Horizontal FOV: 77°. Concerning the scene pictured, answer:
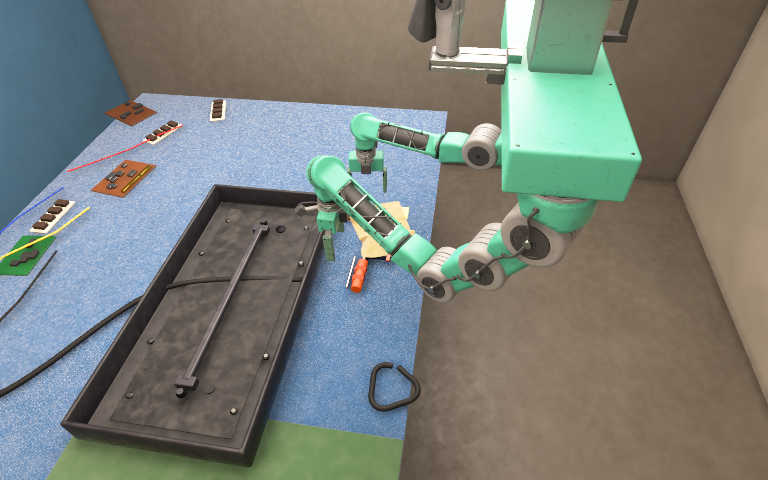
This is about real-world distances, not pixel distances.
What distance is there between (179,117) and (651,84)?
2482mm

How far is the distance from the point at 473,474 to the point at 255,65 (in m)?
2.502

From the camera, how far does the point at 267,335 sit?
143.5 cm

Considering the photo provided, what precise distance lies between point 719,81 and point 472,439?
2.260 meters

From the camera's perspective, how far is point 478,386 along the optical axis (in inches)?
82.63

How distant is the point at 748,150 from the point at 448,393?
1842 millimetres

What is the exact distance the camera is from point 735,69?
2490mm

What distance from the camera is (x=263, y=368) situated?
1.370 meters

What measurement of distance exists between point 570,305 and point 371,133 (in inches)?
58.75

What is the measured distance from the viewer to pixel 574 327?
2298 mm

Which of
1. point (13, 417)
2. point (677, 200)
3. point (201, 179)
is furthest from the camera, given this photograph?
point (677, 200)

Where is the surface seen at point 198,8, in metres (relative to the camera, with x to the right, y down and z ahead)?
(-1.051, -1.312, 2.735)

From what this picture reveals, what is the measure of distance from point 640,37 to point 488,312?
1607mm

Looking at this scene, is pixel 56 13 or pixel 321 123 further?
pixel 56 13

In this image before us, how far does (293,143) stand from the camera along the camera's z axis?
217.4cm

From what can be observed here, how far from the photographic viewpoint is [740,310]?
7.391 ft

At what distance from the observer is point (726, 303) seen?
2.369 metres

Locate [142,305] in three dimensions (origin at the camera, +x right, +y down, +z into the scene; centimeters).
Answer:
(-72.7, 19.7, 145.2)

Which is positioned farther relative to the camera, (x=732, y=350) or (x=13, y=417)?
(x=732, y=350)

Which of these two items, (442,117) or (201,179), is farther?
(442,117)

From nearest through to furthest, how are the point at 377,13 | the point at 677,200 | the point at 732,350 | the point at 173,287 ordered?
the point at 173,287 → the point at 732,350 → the point at 377,13 → the point at 677,200

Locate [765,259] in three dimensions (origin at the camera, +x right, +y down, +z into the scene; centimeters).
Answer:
(166.9, 8.5, 211.1)

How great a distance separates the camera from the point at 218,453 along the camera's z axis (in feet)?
3.755
